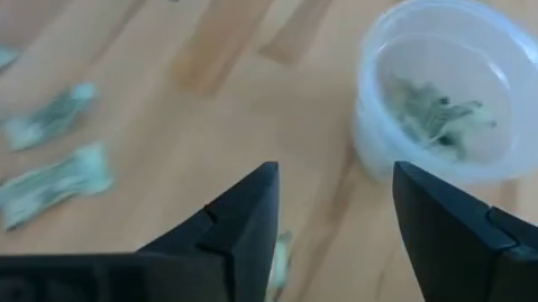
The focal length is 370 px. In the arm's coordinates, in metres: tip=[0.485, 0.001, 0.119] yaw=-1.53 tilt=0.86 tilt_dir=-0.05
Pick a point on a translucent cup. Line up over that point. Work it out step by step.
Translucent cup: at (458, 98)
Where the gripper would land: (306, 248)
Offset right in the picture: about 0.099 m
Offset up in the picture: about 0.093 m
Picture right, in the arm's axes = (cos(yaw), sin(yaw)) = (cos(-1.53), sin(-1.53)) = (0.041, -0.999)
Picture up, in the arm's axes = (-sin(yaw), cos(yaw)) = (0.999, 0.041)
Move = offset right * picture right + offset up * picture up = 0.099 * (0.041, -0.999) + 0.093 * (0.999, 0.041) = (0.097, -0.095) m
Goal = tip + move = (0.485, 0.001) + (0.097, -0.095) = (0.582, -0.094) m
Length of the move = sqrt(0.097^2 + (-0.095)^2) = 0.136 m
Lined up before the move (within 0.02 m)? 0.136 >= 0.02, so no
